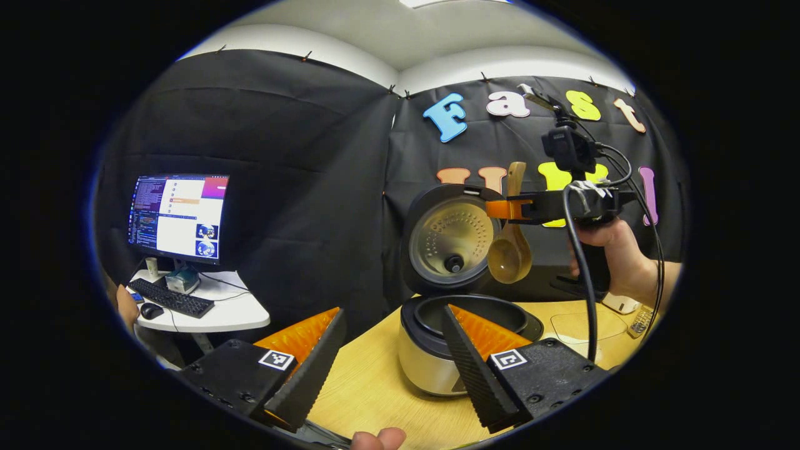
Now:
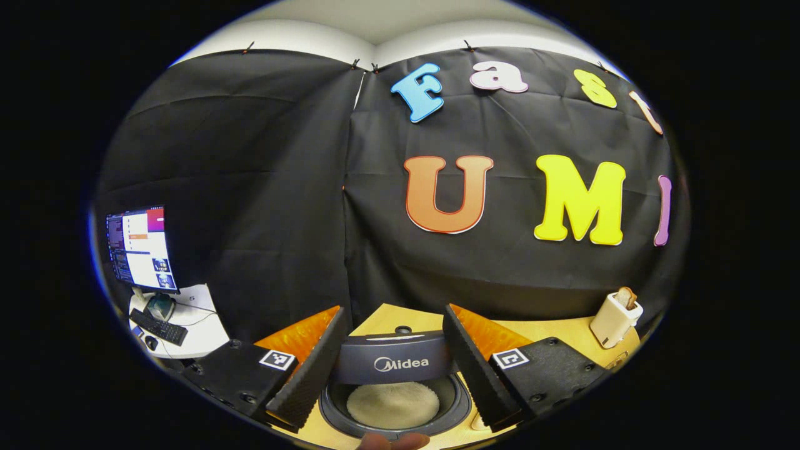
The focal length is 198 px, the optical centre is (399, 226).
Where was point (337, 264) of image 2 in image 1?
[373, 260]
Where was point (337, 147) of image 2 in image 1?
[378, 160]
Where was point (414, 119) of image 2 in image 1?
[443, 139]
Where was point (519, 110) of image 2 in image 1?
[524, 131]
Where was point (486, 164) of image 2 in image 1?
[501, 173]
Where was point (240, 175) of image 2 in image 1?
[296, 170]
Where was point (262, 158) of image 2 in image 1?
[316, 159]
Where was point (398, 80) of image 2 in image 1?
[428, 106]
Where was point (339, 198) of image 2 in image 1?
[380, 201]
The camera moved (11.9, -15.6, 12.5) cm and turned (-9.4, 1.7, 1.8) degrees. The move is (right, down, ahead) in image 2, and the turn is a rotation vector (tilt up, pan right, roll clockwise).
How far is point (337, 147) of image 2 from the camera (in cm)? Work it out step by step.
Match in image 1: (378, 160)
Lens distortion: too large to triangulate
Depth ≈ 78.2 cm
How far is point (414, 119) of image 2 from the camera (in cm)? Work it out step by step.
Match in image 1: (443, 139)
Lens distortion: too large to triangulate
Depth ≈ 67.8 cm
